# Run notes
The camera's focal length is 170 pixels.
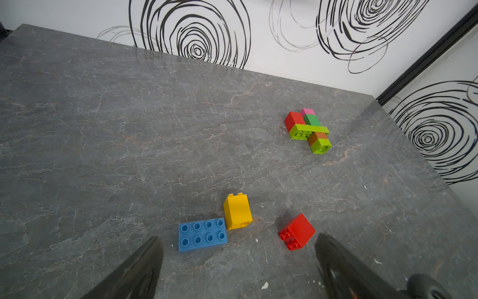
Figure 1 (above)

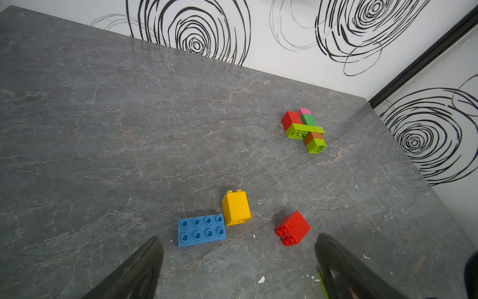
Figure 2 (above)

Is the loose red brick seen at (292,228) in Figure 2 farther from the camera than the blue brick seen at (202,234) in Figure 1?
Yes
